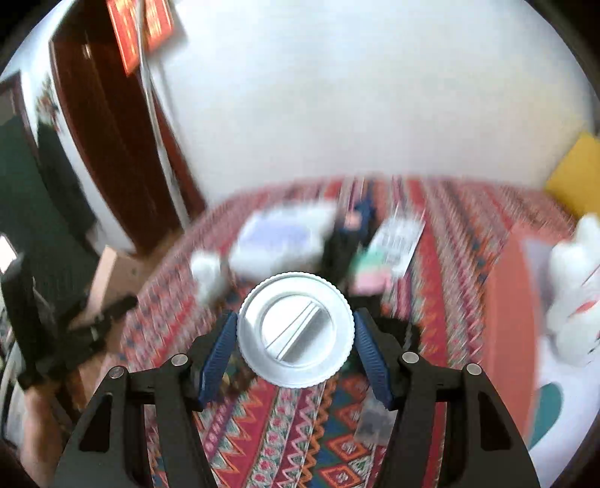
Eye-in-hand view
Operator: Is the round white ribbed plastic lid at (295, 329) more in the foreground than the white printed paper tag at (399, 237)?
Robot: yep
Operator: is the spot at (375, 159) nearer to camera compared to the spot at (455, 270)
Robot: nope
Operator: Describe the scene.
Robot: A two-fingered gripper holds a round white ridged object in front of a surface covered with a patterned, multicoloured cloth. Various items lie on the cloth, including a white package and a printed tag, with a white plush-like figure to the right. Behind are a plain pale wall and a dark brown door or panel on the left.
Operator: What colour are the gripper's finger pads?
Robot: The finger pads are dark blue.
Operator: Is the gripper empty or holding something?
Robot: The gripper is holding a round object between its two fingers.
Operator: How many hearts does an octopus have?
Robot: Three.
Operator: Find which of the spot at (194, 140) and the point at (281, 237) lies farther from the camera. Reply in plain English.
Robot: That's the spot at (194, 140).
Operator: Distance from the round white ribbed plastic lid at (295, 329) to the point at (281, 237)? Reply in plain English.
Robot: 0.263 metres or so.
